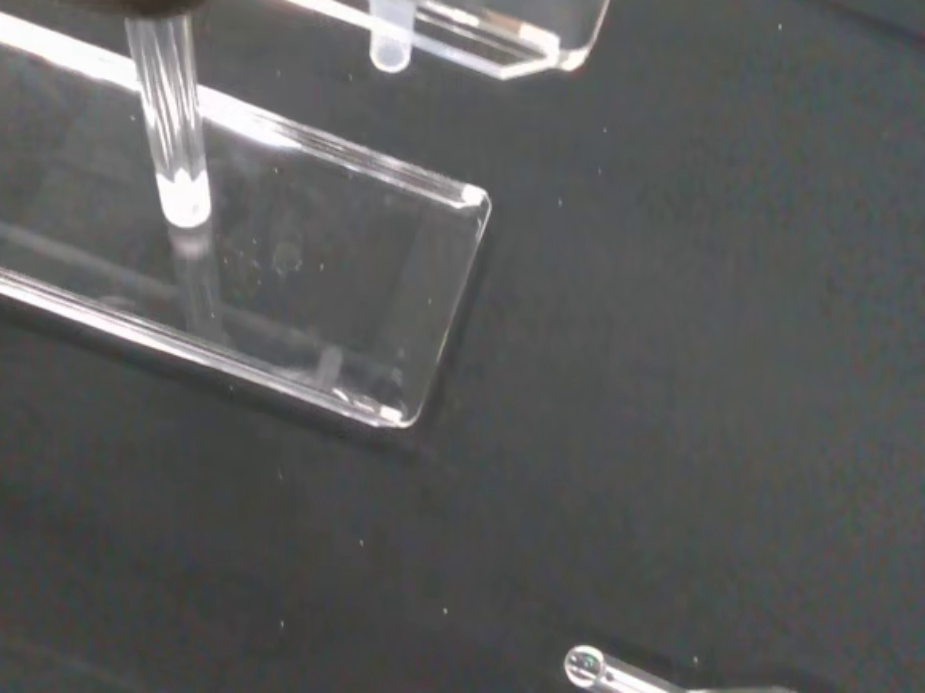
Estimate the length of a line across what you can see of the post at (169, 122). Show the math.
Physical span ≈ 1.6 cm
Edges: (145, 125), (201, 119)
Span in the image = √((201 − 145)² + (125 − 119)²) = 56 px
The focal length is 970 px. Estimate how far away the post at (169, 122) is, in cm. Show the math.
Depth = focal length × physical span / span in the image = 970 × 1.6 / 56 = 27.7 cm
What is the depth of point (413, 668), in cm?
29.4
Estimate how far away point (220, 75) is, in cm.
36.9
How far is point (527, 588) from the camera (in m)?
0.31
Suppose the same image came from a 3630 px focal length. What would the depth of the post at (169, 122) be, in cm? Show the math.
Depth = focal length × physical span / span in the image = 3630 × 1.6 / 56 = 103.7 cm
